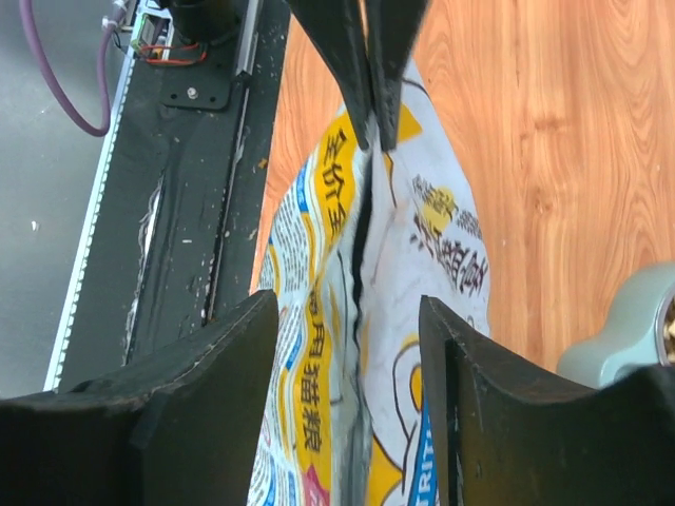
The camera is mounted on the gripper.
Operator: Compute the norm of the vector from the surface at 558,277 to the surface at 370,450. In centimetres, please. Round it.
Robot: 33
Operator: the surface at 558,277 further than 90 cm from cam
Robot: no
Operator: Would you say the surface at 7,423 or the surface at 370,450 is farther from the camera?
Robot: surface at 370,450
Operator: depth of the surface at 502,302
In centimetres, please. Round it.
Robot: 41
